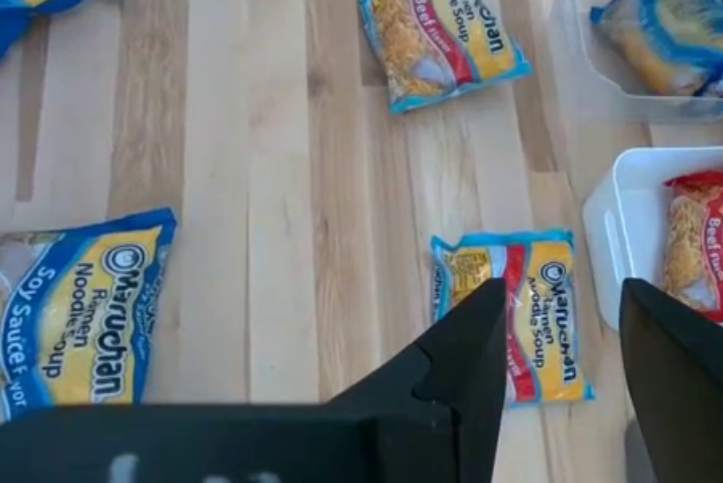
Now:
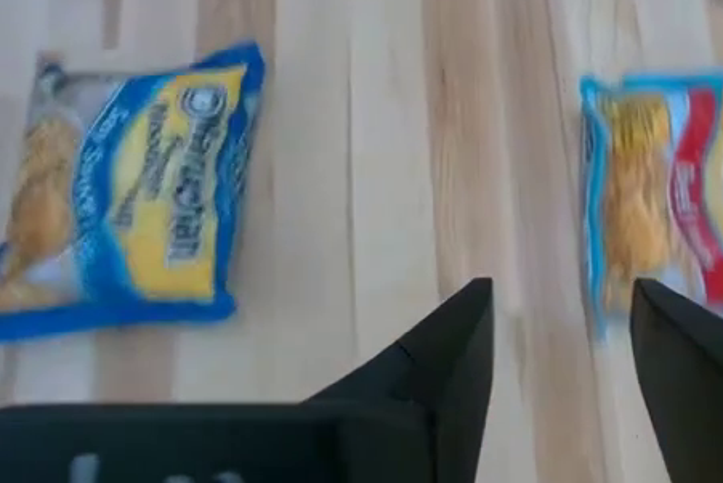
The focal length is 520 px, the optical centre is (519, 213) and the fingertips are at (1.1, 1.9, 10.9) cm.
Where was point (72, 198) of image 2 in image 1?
[2, 348]
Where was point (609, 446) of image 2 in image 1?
out of view
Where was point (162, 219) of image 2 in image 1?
[88, 362]
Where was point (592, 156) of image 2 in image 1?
[439, 293]
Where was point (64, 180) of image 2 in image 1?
out of view
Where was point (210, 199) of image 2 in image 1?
[129, 341]
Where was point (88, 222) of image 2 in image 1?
[19, 368]
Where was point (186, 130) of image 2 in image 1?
[110, 284]
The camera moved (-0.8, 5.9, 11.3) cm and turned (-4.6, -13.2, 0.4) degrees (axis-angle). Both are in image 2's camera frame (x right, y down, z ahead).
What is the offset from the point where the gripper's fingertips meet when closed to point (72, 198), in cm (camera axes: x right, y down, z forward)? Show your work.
Match in image 1: (2, 348)
Lens distortion: small
With the camera's turn undone = (2, 348) rotated by (4.6, 13.2, -0.4) degrees = (205, 288)
Disparity in x = 205 − 72 = 133 px
Pixels from centre = 205 − 519 = -314 px
Depth = (focal length × move right − pixels from centre × move ahead) / disparity = (520 × (-0.8) − (-314) × 11.3) / 133 = (-416 − (-3548.2)) / 133 = 3132.2 / 133 = 23.6 cm
Right of the camera ≈ -20.7 cm
Down from the camera ≈ -0.7 cm
From the fingertips = (right, down, depth) − fingertips = (-20.7, -0.7, 23.6) − (1.1, 1.9, 10.9) = (-21.8, -2.6, 12.7) cm
Would closing now pinch that exact spot? no
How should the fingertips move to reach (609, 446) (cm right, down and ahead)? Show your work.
Match in image 1: out of view, so can't triangulate
Depth ≈ 26.4 cm
Right of the camera = (x − centre x) × depth / focal length = (609 − 519) × 26.4 / 520 = 4.6 cm
Down from the camera = (y − centre y) × depth / focal length = (446 − 213) × 26.4 / 520 = 11.8 cm
From the fingertips = (right, down, depth) − fingertips = (4.6, 11.8, 26.4) − (1.1, 1.9, 10.9) = (3.5, 9.9, 15.5) cm
Would closing now pinch that exact spot? no
